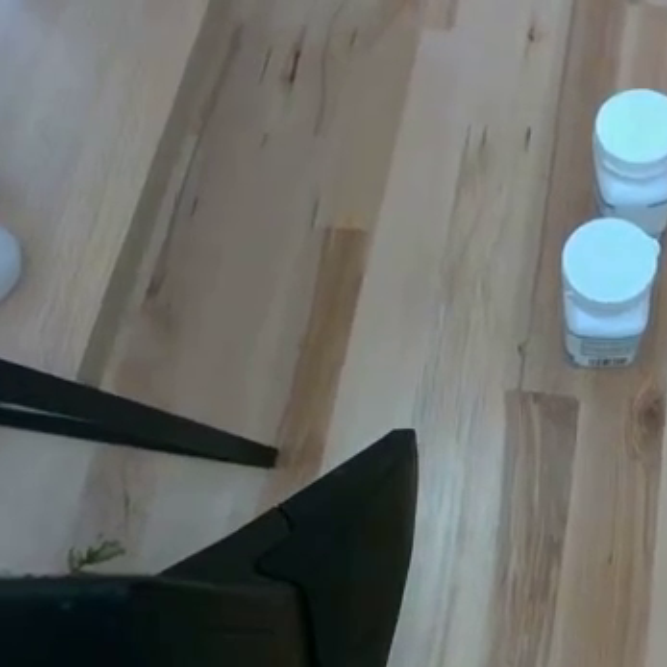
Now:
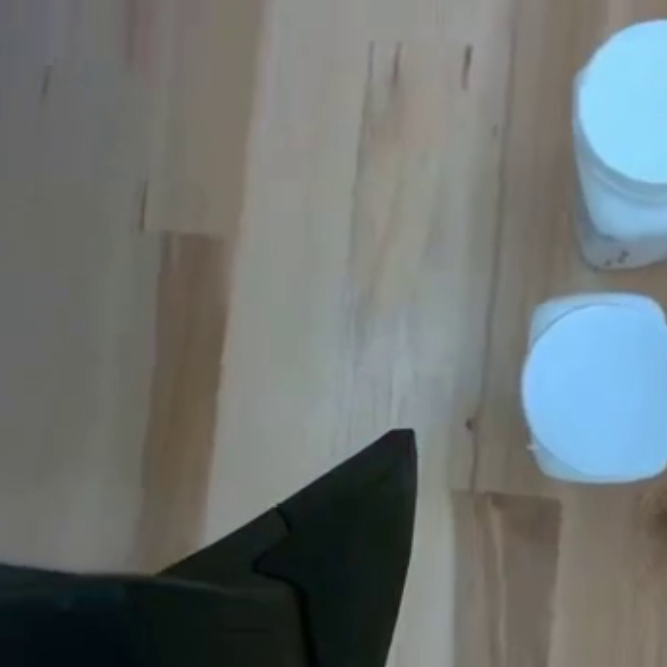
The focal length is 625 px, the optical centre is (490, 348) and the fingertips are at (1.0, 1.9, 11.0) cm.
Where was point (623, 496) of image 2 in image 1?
[622, 395]
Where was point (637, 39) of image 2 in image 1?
[625, 96]
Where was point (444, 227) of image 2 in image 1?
[509, 229]
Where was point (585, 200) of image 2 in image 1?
[599, 187]
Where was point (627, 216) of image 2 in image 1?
[623, 191]
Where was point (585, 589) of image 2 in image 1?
[595, 459]
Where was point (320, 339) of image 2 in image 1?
[423, 293]
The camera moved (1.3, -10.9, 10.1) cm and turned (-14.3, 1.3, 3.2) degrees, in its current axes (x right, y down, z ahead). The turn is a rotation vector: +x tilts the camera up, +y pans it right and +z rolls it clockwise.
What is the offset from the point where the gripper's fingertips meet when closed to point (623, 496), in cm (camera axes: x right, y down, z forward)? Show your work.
Match in image 1: (622, 395)
Lens distortion: small
With the camera's turn undone = (622, 395) rotated by (14.3, -1.3, -3.2) degrees = (607, 231)
Shift in y = 231 - 496 = -265 px
Pixels from centre = 231 - 348 = -117 px
Depth = (focal length * move down - pixels from centre * move ahead) / shift = (625 * (-10.9) - (-117) * 10.1) / (-265) = (-6812.5 - (-1181.7)) / (-265) = -5630.8 / (-265) = 21.2 cm
Right of the camera = (x - centre x) * depth / focal length = (623 - 490) * 21.2 / 625 = 4.5 cm
Down from the camera = (y - centre y) * depth / focal length = (496 - 348) * 21.2 / 625 = 5.0 cm
From the fingertips = (right, down, depth) - fingertips = (4.5, 5.0, 21.2) - (1.0, 1.9, 11.0) = (3.5, 3.1, 10.2) cm
Would closing now pinch that exact spot? no
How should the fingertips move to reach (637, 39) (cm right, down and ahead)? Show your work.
Match in image 1: (625, 96)
Lens distortion: small
With the camera's turn undone = (625, 96) rotated by (14.3, -1.3, -3.2) degrees = (608, -117)
Shift in y = -117 - 39 = -156 px
Pixels from centre = -117 - 348 = -465 px
Depth = (focal length * move down - pixels from centre * move ahead) / shift = (625 * (-10.9) - (-465) * 10.1) / (-156) = (-6812.5 - (-4696.5)) / (-156) = -2116 / (-156) = 13.6 cm
Right of the camera = (x - centre x) * depth / focal length = (637 - 490) * 13.6 / 625 = 3.2 cm
Down from the camera = (y - centre y) * depth / focal length = (39 - 348) * 13.6 / 625 = -6.7 cm
From the fingertips = (right, down, depth) - fingertips = (3.2, -6.7, 13.6) - (1.0, 1.9, 11.0) = (2.2, -8.6, 2.6) cm
Would closing now pinch that exact spot? no
